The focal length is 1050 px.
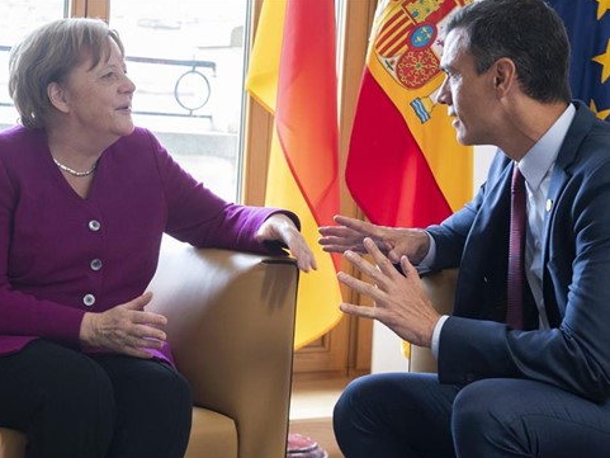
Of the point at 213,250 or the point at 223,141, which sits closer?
the point at 213,250

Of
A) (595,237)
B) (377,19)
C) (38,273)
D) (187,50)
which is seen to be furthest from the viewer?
(187,50)

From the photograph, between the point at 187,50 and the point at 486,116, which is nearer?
the point at 486,116

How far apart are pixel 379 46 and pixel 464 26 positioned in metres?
0.98

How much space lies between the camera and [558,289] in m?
1.85

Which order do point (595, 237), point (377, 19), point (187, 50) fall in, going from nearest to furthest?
point (595, 237), point (377, 19), point (187, 50)

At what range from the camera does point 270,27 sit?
305 centimetres

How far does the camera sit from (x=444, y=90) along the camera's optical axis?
6.77 feet

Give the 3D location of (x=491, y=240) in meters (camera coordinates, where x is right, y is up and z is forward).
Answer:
(0.38, -0.02, 2.11)

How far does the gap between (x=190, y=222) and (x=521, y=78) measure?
2.81ft

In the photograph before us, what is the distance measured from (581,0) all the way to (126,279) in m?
1.62

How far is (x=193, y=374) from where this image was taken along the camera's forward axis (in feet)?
7.30

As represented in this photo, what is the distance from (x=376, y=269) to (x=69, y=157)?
729 millimetres

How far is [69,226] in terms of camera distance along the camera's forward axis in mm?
2116

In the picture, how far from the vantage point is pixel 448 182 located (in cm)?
302

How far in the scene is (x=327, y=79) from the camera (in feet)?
9.64

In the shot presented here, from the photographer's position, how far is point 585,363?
170cm

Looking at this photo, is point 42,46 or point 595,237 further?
point 42,46

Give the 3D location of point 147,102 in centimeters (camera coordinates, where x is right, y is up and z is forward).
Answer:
(-53, 42, 351)

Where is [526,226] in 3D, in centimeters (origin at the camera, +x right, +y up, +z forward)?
(43, 0, 203)

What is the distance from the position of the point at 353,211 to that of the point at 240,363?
1666mm

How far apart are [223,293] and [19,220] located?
44 cm

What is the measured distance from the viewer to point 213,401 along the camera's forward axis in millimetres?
2173
